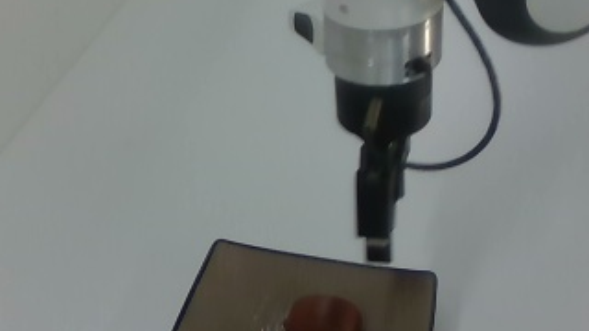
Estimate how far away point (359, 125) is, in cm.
86.6
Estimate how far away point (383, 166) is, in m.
0.877
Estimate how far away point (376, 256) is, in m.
0.914
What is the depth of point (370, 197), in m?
0.861
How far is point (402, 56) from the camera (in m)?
0.813
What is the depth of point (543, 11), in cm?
70.6
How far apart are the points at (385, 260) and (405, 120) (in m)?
0.129
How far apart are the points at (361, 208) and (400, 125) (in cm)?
7.0
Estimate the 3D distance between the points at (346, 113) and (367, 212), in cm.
7.8
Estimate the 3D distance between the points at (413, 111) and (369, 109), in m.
0.034
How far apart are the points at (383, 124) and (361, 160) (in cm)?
5.3
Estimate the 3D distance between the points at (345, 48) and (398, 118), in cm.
7.3
